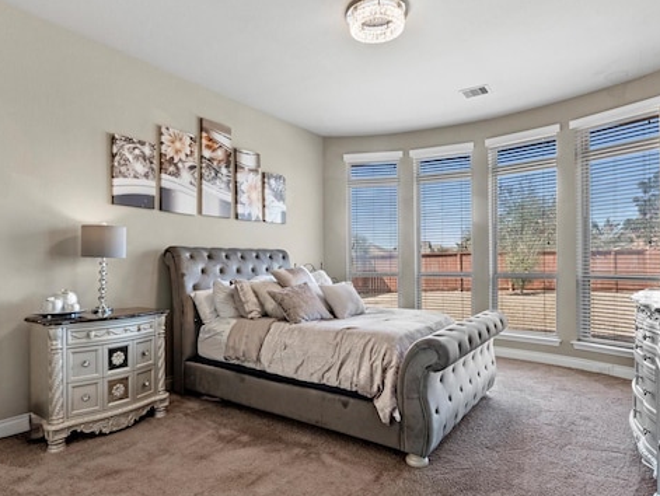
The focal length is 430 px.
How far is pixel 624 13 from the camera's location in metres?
3.17

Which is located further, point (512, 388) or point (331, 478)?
point (512, 388)

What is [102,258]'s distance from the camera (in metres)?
3.20

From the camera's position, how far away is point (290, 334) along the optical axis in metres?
3.16

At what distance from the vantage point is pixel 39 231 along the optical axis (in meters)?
3.01

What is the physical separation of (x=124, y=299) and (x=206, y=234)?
1.09m

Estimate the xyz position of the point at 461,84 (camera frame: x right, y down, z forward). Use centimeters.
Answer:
(129, -160, 437)

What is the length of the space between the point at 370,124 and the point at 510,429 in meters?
3.91

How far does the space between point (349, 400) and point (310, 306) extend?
2.93 feet

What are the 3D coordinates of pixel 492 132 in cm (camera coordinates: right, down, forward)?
(198, -141, 543)

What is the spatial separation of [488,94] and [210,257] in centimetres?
332

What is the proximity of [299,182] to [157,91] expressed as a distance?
2.25 metres

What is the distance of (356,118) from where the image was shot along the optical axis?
537 cm

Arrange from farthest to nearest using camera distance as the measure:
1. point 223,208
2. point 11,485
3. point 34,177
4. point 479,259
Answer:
point 479,259, point 223,208, point 34,177, point 11,485

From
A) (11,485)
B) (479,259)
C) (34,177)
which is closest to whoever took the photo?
(11,485)

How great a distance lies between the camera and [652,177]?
170 inches

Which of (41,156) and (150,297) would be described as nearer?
(41,156)

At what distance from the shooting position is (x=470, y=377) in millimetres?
3188

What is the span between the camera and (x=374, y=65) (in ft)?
12.8

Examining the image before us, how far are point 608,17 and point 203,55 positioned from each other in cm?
307

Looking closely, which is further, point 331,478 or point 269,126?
point 269,126

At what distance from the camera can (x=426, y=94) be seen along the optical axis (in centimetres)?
462

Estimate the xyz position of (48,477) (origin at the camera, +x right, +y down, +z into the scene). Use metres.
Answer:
(-1.58, 1.28, 2.26)
